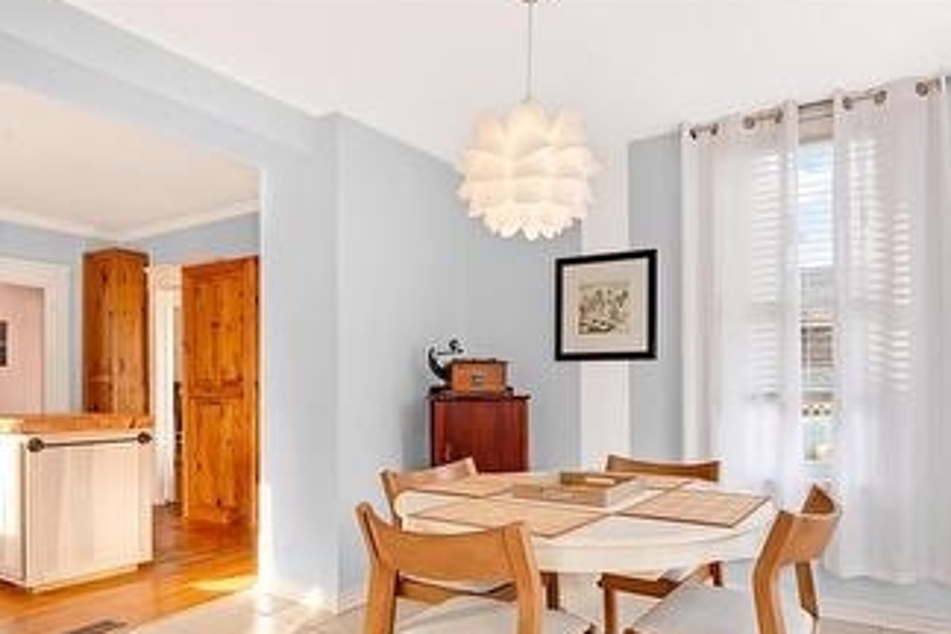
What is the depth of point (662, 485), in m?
2.21
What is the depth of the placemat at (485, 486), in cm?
208.2
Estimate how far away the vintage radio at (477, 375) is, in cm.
342.8
